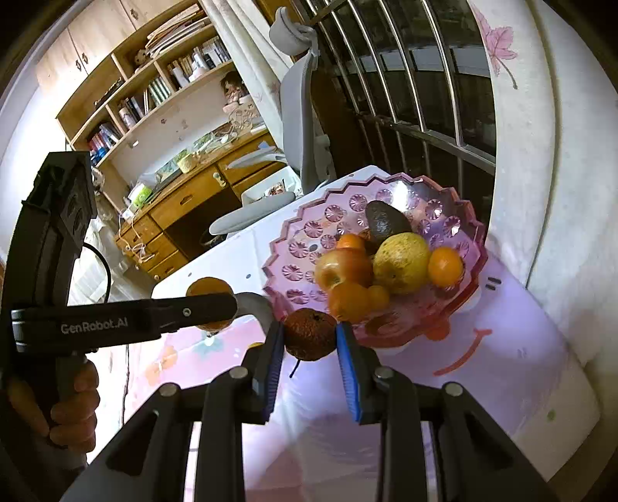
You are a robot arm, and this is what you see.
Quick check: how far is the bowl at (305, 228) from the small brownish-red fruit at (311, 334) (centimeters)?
They're about 26.1 cm apart.
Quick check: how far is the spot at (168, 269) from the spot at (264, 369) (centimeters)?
They're about 155.6 cm apart.
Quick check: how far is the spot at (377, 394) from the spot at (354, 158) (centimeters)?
They're about 96.5 cm apart.
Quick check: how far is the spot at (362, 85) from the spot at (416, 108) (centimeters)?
They're about 23.8 cm apart.
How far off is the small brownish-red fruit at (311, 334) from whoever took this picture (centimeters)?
Roughly 11.4 cm.
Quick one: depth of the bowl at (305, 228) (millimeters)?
Around 358 mm.
